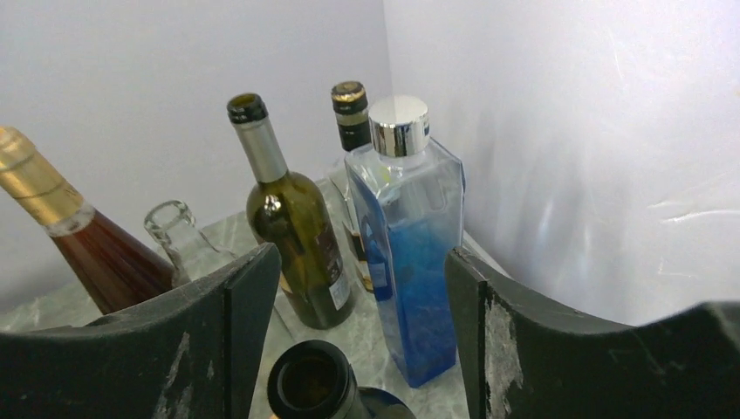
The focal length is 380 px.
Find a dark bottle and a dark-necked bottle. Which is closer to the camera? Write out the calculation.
Dark bottle: at (289, 220), depth ≈ 34.2 cm
Dark-necked bottle: at (314, 392), depth ≈ 13.6 cm
Comparison: 13.6 < 34.2
Closer to the camera: dark-necked bottle
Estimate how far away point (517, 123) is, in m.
0.401
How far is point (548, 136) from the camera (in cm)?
36.9
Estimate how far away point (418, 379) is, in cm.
38.5
